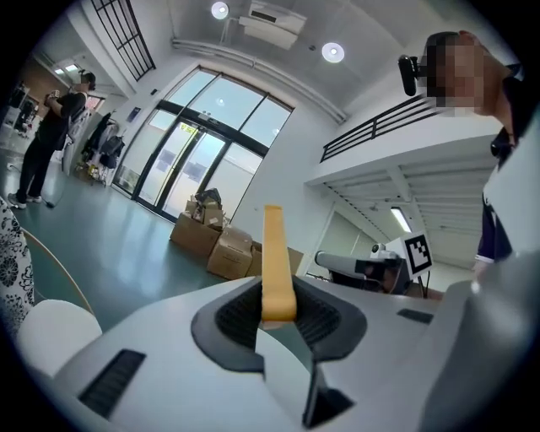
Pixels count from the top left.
<question>Estimate the distance between the camera and the point at (342, 239).
A) 371 cm
B) 787 cm</question>
<answer>A) 371 cm</answer>
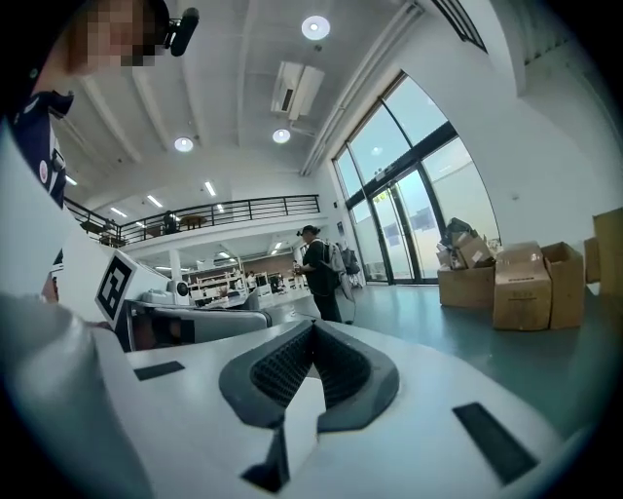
<question>Estimate the distance between the camera and the point at (421, 288).
A) 628 cm
B) 400 cm
C) 162 cm
D) 255 cm</question>
<answer>D) 255 cm</answer>
